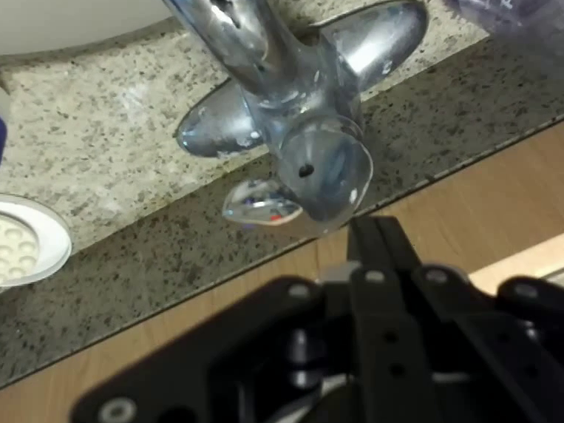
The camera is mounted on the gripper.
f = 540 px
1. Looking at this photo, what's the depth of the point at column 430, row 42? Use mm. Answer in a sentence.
The z-distance from the camera to the point at column 430, row 42 is 320 mm.
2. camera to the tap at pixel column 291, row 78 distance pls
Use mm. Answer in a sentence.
In this image, the depth of the tap at pixel column 291, row 78 is roughly 235 mm.
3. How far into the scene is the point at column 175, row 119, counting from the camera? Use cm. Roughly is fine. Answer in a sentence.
Looking through the camera, the point at column 175, row 119 is about 32 cm away.
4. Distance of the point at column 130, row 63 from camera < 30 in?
Yes
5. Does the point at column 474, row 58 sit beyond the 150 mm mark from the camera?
Yes
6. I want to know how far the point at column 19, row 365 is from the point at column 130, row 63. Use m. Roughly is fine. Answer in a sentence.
The straight-line distance between the point at column 19, row 365 and the point at column 130, row 63 is 0.21 m.
